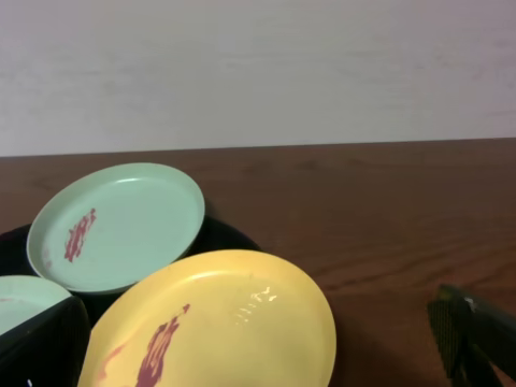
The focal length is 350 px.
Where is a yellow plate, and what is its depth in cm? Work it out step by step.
Pixel: (223, 323)
Edges: (101, 318), (332, 318)
Size in the image = 332 - 101 = 231 px
Physical size ≈ 17.6 cm
Depth = focal length × physical size / size in the image = 350 × 17.6 / 231 = 26.7 cm
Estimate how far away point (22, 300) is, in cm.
30.7
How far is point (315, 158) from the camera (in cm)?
55.5
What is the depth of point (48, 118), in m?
0.578
